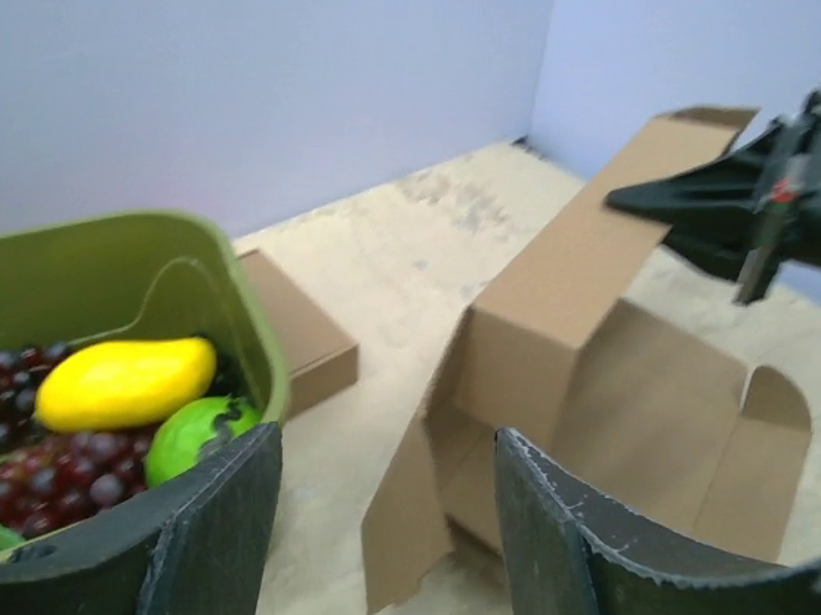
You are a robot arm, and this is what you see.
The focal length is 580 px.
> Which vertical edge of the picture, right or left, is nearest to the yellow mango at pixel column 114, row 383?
Left
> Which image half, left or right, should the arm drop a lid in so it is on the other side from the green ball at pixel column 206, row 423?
Right
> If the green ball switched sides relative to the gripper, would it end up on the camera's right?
Yes
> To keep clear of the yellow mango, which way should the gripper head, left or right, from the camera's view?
Right
